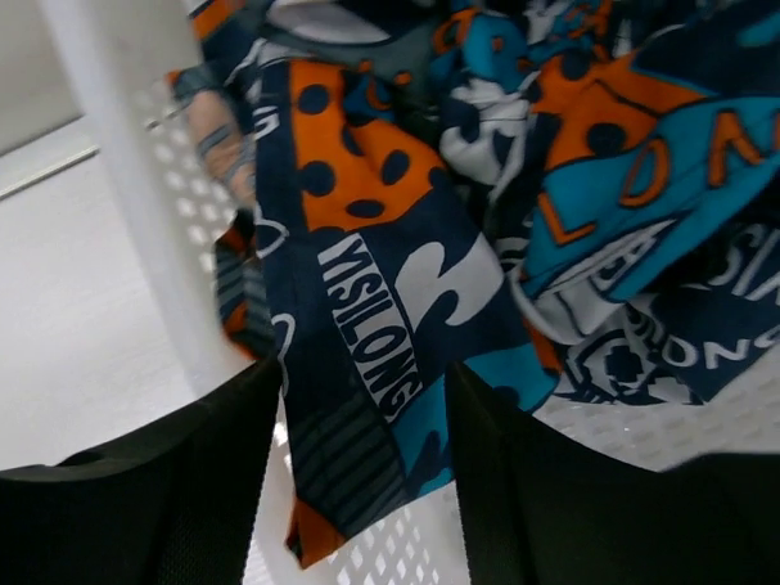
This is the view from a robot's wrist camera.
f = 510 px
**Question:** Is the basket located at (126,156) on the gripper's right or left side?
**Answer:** Confirmed: left.

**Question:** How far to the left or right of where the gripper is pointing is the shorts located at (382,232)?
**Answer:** Maybe 7 millimeters to the right.

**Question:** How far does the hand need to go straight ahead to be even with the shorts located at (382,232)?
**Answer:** Approx. 45 millimeters.

